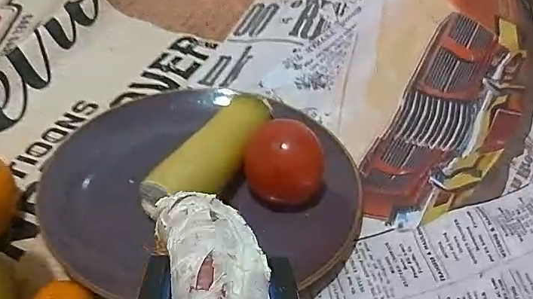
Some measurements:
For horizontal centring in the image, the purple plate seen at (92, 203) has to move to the right.
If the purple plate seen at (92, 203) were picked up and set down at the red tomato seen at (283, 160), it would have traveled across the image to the right.
